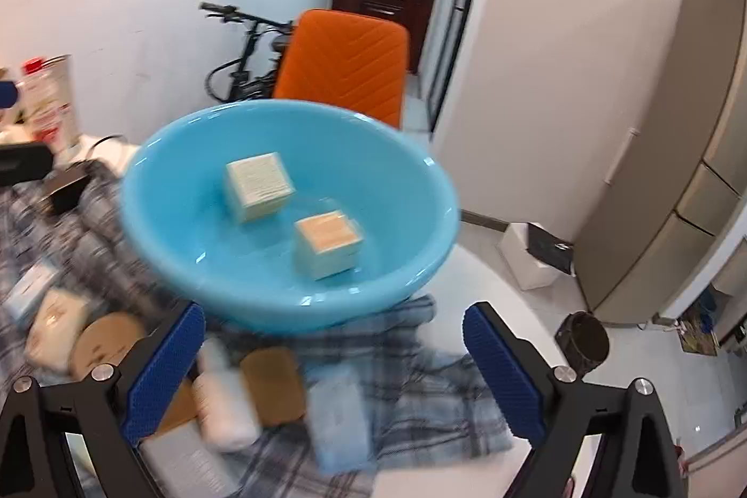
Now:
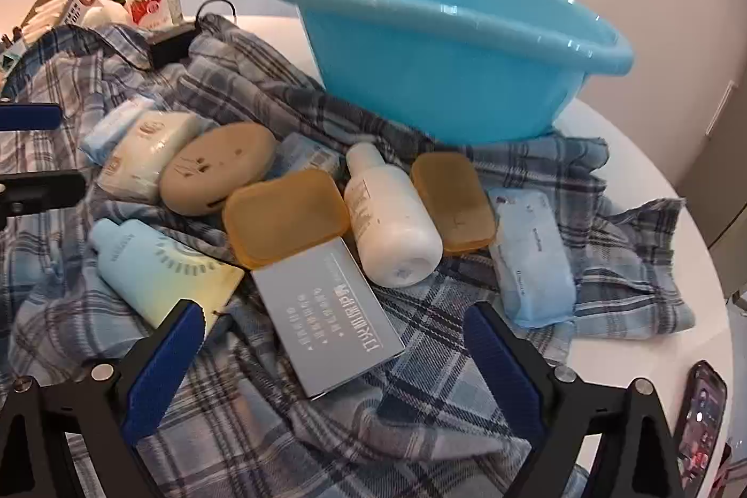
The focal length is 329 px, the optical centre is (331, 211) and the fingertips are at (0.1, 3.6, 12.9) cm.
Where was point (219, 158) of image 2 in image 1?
[109, 349]
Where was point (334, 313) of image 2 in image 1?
[193, 469]
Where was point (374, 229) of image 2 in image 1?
[211, 421]
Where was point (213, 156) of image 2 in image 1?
[105, 345]
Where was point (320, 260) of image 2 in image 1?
[182, 436]
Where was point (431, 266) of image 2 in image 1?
[253, 440]
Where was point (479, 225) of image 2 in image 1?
[292, 407]
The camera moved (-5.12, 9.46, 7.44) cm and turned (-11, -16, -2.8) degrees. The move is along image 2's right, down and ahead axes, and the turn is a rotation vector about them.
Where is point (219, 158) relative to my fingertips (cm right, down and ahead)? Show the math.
Match in image 1: (109, 349)
Lens distortion: too large to triangulate
Depth: about 19.3 cm
Right of the camera: about -6.9 cm
Down from the camera: about -3.2 cm
From the fingertips = (right, down, depth) - fingertips = (-6.9, -3.2, 19.3) - (0.1, 3.6, 12.9) = (-7.0, -6.8, 6.4) cm
Between the fingers? no
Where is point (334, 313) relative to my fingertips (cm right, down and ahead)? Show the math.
Match in image 1: (193, 469)
Lens distortion: too large to triangulate
Depth: about 13.6 cm
Right of the camera: about 0.1 cm
Down from the camera: about 4.4 cm
From the fingertips = (right, down, depth) - fingertips = (0.1, 4.4, 13.6) - (0.1, 3.6, 12.9) = (0.0, 0.8, 0.7) cm
Between the fingers? yes
